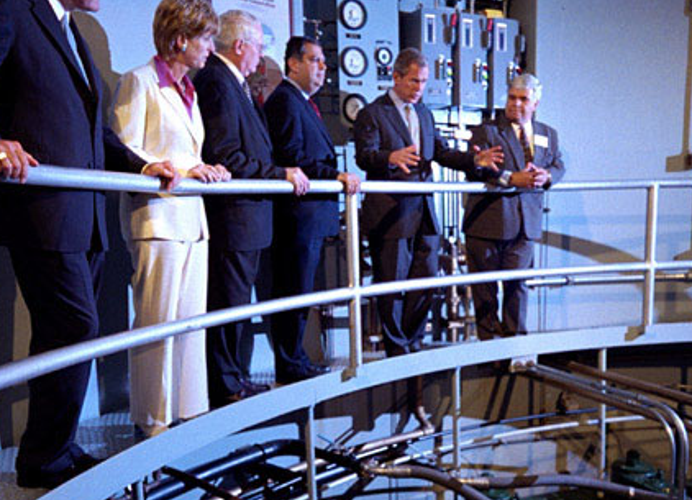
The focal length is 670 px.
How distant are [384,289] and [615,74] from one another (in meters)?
3.91

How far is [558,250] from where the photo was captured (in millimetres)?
5668

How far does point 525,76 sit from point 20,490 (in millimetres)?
3508

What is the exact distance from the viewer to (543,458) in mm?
5438

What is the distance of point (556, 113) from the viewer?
5.69m

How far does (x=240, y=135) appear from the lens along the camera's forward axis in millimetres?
2822

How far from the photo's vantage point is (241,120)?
2.82 metres

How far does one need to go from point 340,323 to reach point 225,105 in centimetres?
229

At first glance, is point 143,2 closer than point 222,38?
No

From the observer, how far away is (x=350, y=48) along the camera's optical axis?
508cm

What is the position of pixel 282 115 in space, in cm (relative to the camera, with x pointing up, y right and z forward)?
(65, -31, 325)

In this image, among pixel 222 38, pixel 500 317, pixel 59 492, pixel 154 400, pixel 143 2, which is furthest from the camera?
pixel 500 317

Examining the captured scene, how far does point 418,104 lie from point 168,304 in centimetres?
213

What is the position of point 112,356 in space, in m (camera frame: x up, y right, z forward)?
(-0.52, -1.15, 3.22)

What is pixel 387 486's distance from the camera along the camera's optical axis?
4727 mm

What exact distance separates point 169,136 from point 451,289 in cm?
293

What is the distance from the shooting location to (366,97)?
5.15m

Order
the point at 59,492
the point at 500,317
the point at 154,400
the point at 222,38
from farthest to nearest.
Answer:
the point at 500,317 → the point at 222,38 → the point at 154,400 → the point at 59,492

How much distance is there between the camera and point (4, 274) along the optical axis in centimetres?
274

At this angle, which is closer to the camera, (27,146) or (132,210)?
(27,146)

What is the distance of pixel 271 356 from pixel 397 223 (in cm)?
120

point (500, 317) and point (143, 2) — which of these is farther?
point (500, 317)

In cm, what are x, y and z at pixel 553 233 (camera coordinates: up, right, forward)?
(13, 173, 566)
